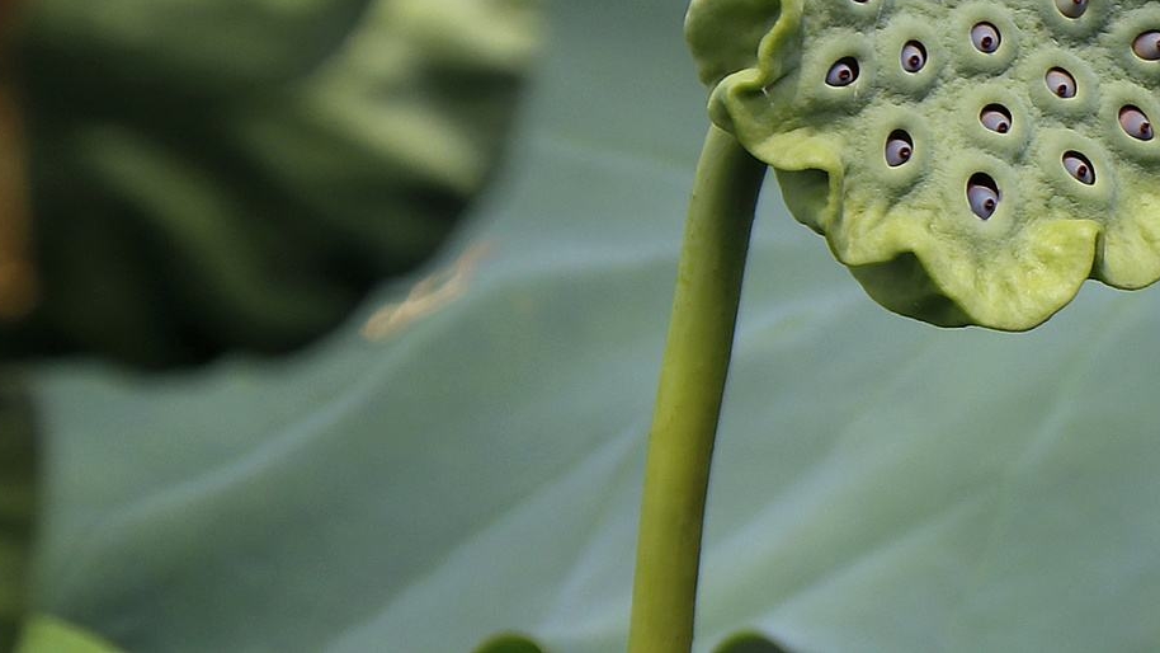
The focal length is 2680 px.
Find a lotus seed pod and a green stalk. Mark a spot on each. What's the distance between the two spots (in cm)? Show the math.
Lotus seed pod: pixel (1007, 17), depth ≈ 40.9 cm
Green stalk: pixel (692, 394), depth ≈ 38.3 cm
Difference across the image ≈ 7.2 cm
Depth difference = 40.9 − 38.3 = 2.6 cm
Total distance = √(difference across the image² + depth difference²) = √(7.2² + 2.6²) = 7.7 cm
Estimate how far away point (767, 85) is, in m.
0.383
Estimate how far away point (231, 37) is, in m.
0.280
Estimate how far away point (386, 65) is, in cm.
30.2
